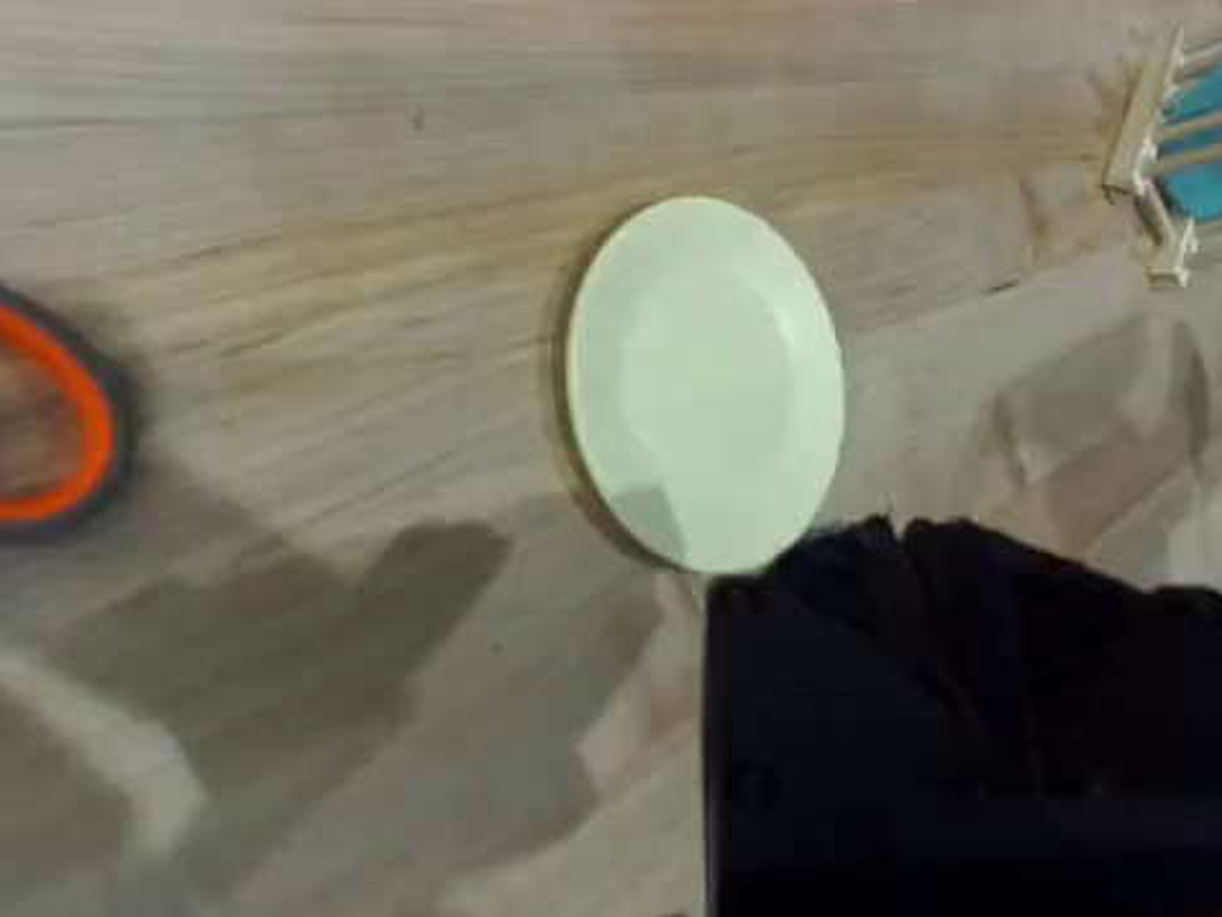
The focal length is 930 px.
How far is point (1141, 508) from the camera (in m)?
0.508
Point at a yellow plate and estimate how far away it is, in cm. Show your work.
Location: (705, 385)
Edge pixels: (705, 198), (705, 569)
Span in pixels = 569 - 198 = 371 px
Actual span ≈ 11.5 cm
Distance = focal length * actual span / span in pixels = 930 * 11.5 / 371 = 28.8 cm
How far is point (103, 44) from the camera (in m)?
0.188
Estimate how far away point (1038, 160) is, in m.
0.446
